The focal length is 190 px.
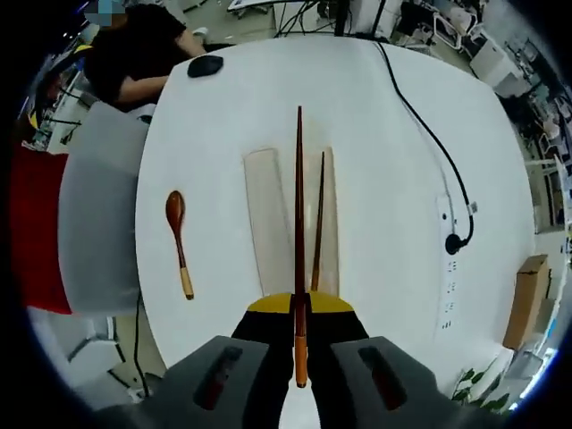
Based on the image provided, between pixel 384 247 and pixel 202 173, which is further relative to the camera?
pixel 202 173

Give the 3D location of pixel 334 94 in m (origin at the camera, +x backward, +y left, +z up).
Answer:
(-0.301, -0.076, 0.215)

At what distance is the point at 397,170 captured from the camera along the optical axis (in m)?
0.275

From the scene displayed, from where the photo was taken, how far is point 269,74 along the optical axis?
0.314m

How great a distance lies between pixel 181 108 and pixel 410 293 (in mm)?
564

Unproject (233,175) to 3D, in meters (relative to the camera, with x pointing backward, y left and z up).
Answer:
(-0.283, 0.094, 0.053)

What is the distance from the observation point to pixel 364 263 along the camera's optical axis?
0.842ft

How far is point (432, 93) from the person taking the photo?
30.2 cm

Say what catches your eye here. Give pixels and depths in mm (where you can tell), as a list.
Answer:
- white round table (223, 116): 302 mm
- dark wooden chopstick (298, 206)
- power strip (447, 259): 249 mm

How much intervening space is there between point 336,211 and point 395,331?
23.3 cm

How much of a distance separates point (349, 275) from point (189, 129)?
1.245ft

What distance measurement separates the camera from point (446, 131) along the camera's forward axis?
0.285 metres

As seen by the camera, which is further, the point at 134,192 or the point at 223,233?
the point at 134,192

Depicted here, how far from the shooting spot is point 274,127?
0.961 ft

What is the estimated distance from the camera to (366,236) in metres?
0.262

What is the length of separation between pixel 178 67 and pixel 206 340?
660 mm

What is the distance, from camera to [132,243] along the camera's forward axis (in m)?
0.301
